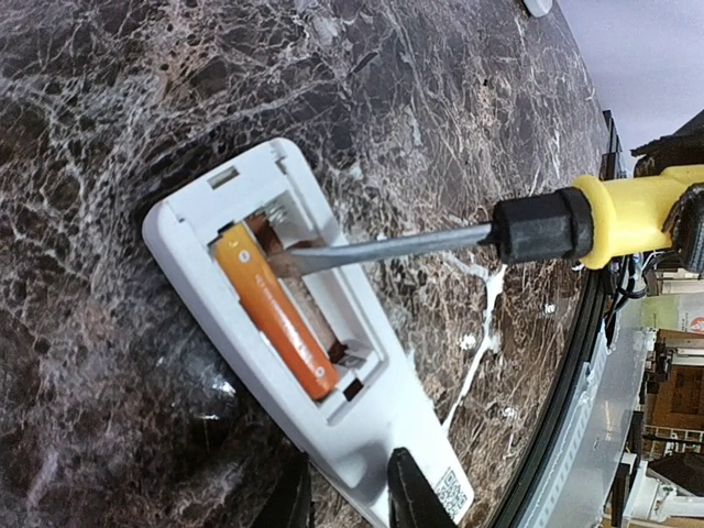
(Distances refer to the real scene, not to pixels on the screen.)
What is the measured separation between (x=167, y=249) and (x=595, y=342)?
370 millimetres

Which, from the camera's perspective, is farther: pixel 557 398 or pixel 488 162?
pixel 557 398

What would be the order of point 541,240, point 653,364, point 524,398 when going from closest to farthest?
point 541,240 → point 524,398 → point 653,364

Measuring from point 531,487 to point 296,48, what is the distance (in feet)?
0.953

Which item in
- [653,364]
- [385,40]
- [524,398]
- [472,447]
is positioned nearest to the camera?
[385,40]

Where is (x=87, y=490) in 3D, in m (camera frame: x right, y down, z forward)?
(-0.059, 0.052, 0.063)

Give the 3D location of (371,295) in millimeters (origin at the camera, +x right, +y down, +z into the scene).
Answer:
(7, 7, 90)

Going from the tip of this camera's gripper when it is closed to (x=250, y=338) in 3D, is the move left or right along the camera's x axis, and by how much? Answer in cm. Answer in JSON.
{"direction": "left", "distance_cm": 2.0}

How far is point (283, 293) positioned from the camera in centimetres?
7.8

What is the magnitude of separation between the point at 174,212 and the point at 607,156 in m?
0.499

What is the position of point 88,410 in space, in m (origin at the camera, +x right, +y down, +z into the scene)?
(-0.056, 0.032, 0.066)

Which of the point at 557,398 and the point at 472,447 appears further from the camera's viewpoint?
the point at 557,398

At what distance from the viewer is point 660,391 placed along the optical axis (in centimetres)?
262.7

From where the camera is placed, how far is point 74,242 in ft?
0.219

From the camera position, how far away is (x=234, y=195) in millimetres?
70

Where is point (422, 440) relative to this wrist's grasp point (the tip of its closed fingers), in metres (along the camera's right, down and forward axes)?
(0.021, -0.002, 0.010)

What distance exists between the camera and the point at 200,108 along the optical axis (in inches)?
3.35

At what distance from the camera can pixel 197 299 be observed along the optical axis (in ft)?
0.220

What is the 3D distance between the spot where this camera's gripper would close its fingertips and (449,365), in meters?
0.068

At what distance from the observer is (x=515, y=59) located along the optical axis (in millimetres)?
208

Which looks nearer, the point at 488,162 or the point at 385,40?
the point at 385,40

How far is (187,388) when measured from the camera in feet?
0.268

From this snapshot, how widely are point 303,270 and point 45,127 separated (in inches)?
2.65

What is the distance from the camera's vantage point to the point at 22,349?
0.190ft

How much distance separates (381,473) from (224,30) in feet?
0.426

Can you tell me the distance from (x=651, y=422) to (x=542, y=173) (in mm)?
4416

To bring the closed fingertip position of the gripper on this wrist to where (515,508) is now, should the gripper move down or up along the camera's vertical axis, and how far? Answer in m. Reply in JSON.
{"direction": "down", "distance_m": 0.107}
